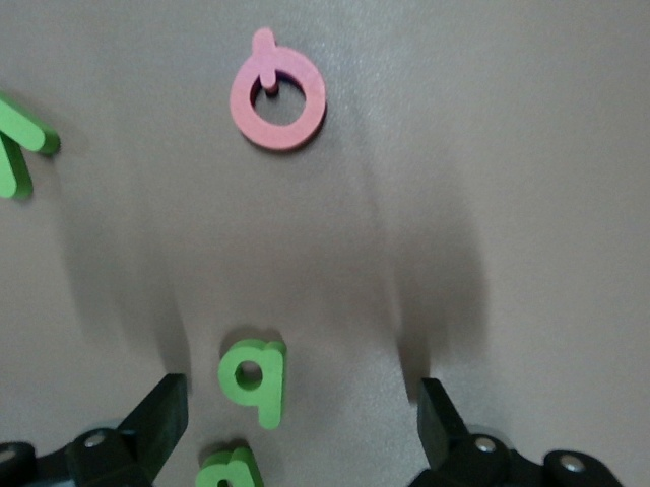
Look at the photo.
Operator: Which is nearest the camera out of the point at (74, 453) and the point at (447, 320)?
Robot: The point at (74, 453) is closer to the camera.
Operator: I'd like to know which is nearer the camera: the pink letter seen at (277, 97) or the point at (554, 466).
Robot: That would be the point at (554, 466).
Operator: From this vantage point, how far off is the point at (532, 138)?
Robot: Around 13.8 centimetres.
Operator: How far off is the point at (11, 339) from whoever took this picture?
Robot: I'd say 15.8 centimetres.
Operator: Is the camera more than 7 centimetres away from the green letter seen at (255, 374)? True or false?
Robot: True.
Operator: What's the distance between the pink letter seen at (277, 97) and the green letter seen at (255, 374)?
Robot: About 10.5 centimetres apart.
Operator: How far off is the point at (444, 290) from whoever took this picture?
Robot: I'd say 14.7 centimetres.
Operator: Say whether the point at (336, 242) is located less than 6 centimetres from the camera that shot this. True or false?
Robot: False.
